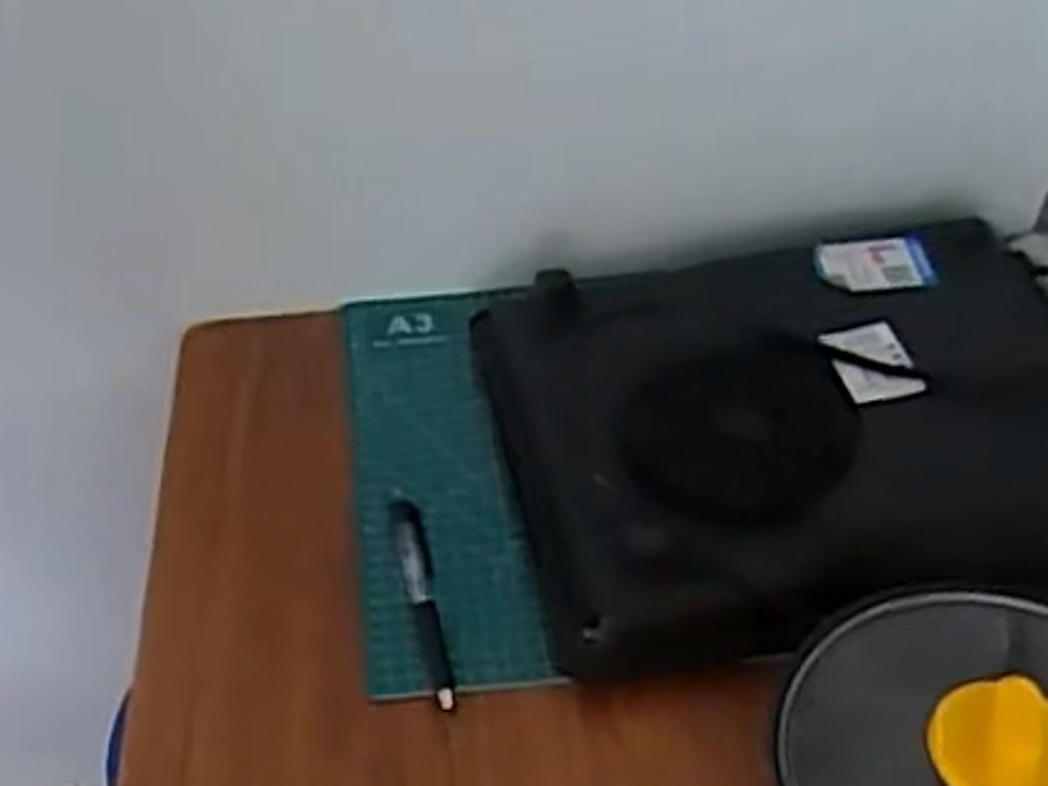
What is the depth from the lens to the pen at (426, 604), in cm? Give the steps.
Opposite edges: (401, 496), (448, 713)
Physical span across the view ~ 11.6 cm
Span in pixels = sqrt((448 - 401)**2 + (713 - 496)**2) = 222 px
Focal length ~ 1460 px
Distance from the camera = focal length * physical span / span in pixels = 1460 * 11.6 / 222 = 76.3 cm
